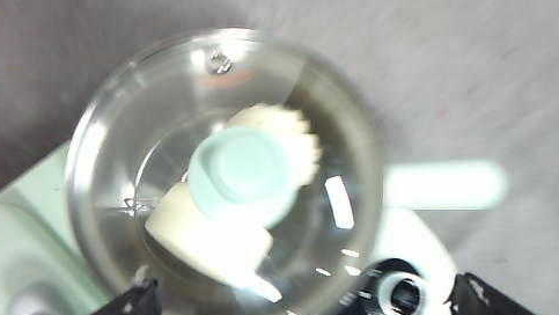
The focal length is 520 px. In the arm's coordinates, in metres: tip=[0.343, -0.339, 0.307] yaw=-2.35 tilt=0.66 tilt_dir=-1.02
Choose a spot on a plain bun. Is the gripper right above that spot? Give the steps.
Plain bun: pixel (208, 235)
Going straight down, the gripper lands at: (260, 306)
Error right in the picture ≈ -0.027 m
Error up in the picture ≈ 0.034 m
Picture right, in the arm's axes = (cos(yaw), sin(yaw)) = (cos(-2.35), sin(-2.35)) = (-0.703, -0.711)
Picture up, in the arm's axes = (-sin(yaw), cos(yaw)) = (0.711, -0.703)
Move = error right · picture right + error up · picture up = -0.027 · (-0.703, -0.711) + 0.034 · (0.711, -0.703) = (0.043, -0.005) m
Goal = tip + move = (0.343, -0.339) + (0.043, -0.005) = (0.386, -0.344) m
Distance to move = √(0.043² + (-0.005)²) = 0.043 m
Lined up (within 0.02 m)? 0.043 ≥ 0.02, so no
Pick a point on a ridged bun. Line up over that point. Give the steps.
Ridged bun: pixel (298, 136)
Going straight down, the gripper lands at: (260, 306)
Error right in the picture ≈ 0.015 m
Error up in the picture ≈ 0.084 m
Picture right, in the arm's axes = (cos(yaw), sin(yaw)) = (cos(-2.35), sin(-2.35)) = (-0.703, -0.711)
Picture up, in the arm's axes = (-sin(yaw), cos(yaw)) = (0.711, -0.703)
Move = error right · picture right + error up · picture up = 0.015 · (-0.703, -0.711) + 0.084 · (0.711, -0.703) = (0.049, -0.070) m
Goal = tip + move = (0.343, -0.339) + (0.049, -0.070) = (0.392, -0.409) m
Distance to move = √(0.049² + (-0.070)²) = 0.085 m
Lined up already (within 0.02 m)? 0.085 ≥ 0.02, so no
